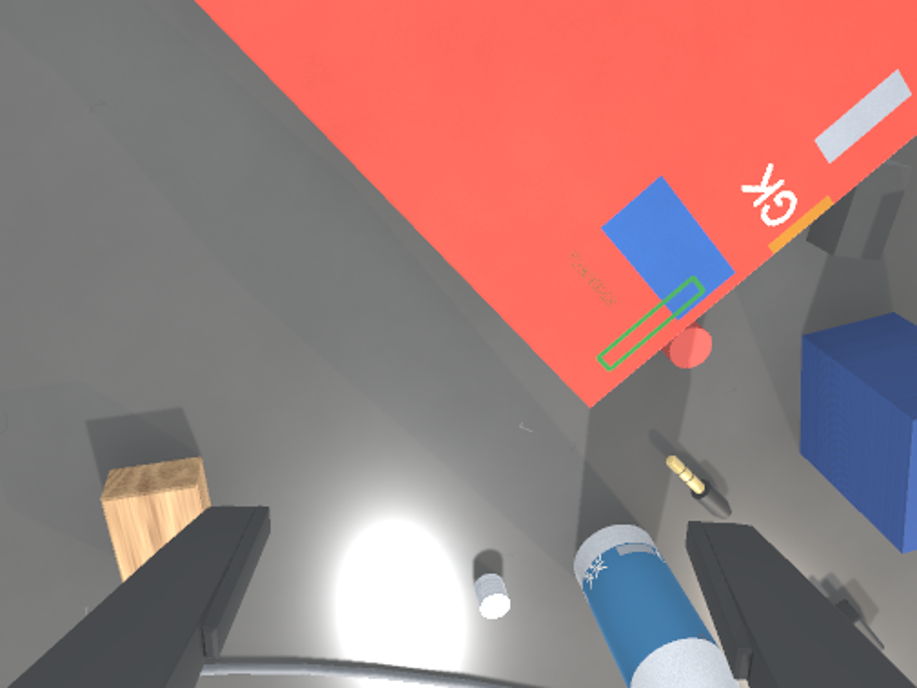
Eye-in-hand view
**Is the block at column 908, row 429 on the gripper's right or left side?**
right

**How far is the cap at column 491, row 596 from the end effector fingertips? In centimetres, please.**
33.5

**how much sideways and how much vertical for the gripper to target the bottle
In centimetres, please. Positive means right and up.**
[8.3, -20.5]

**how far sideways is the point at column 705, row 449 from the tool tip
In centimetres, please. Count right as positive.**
12.2

